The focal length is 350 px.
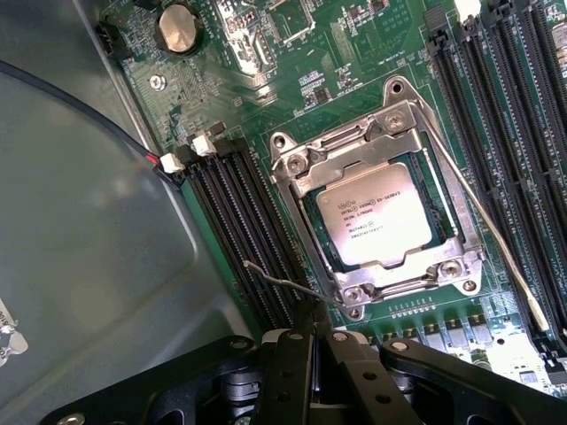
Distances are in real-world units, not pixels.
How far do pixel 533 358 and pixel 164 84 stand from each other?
0.731ft

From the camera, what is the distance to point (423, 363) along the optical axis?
3.63 inches

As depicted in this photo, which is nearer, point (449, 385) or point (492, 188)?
point (449, 385)

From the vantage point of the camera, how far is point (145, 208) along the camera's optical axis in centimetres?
16.8

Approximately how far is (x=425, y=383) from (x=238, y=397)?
5.1 centimetres

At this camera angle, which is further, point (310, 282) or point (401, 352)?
point (310, 282)

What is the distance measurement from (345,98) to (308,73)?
0.065 ft

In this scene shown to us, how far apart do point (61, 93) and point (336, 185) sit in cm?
12.3

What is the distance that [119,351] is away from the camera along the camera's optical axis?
0.13 metres

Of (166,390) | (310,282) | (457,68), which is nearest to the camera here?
(166,390)

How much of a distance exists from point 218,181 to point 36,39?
9.6cm

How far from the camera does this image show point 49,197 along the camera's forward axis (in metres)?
0.13

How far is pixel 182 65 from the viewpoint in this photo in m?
0.17

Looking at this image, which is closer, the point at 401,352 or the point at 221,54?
the point at 401,352

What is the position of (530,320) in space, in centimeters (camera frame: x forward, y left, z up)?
(15.4, -11.1, -4.7)

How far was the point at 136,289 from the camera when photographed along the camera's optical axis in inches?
5.83

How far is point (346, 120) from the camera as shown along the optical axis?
156 mm

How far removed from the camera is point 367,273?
0.542 ft

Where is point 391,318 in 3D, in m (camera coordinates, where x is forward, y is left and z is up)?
(0.177, -0.055, -0.052)

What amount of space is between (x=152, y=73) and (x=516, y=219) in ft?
0.60

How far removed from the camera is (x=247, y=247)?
7.33 inches

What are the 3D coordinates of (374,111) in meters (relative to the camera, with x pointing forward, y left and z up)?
(0.151, -0.040, 0.046)

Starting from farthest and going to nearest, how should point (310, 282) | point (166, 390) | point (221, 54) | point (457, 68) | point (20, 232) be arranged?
1. point (310, 282)
2. point (221, 54)
3. point (457, 68)
4. point (20, 232)
5. point (166, 390)
